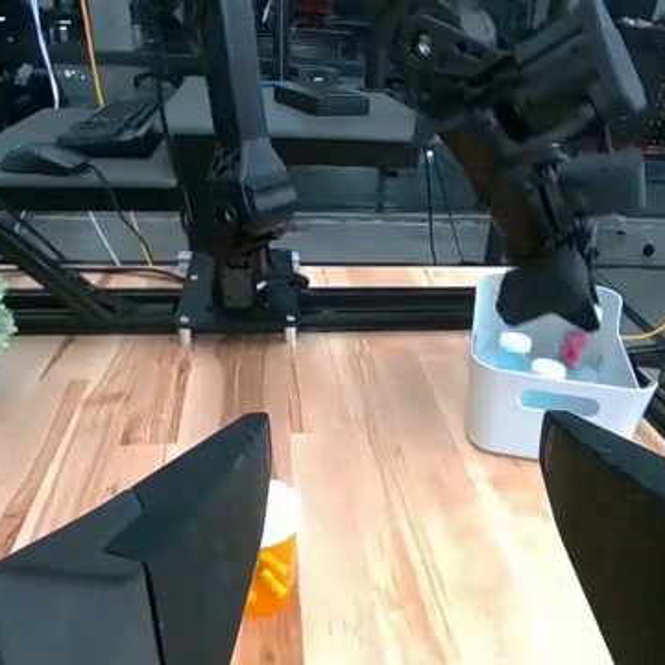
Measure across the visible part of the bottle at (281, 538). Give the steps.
Physical span ≈ 7.8 cm
Edge pixels: (266, 618), (292, 483)
Span in the image = √((292 - 266)² + (618 - 483)²) = 137 px
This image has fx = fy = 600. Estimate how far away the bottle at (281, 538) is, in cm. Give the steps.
Distance = focal length · physical span / span in the image = 600 · 7.8 / 137 = 34.2 cm
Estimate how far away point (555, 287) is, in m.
0.442
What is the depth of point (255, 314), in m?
0.624
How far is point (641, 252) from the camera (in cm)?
342.4
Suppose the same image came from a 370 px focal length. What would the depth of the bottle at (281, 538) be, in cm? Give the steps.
Distance = focal length · physical span / span in the image = 370 · 7.8 / 137 = 21.1 cm
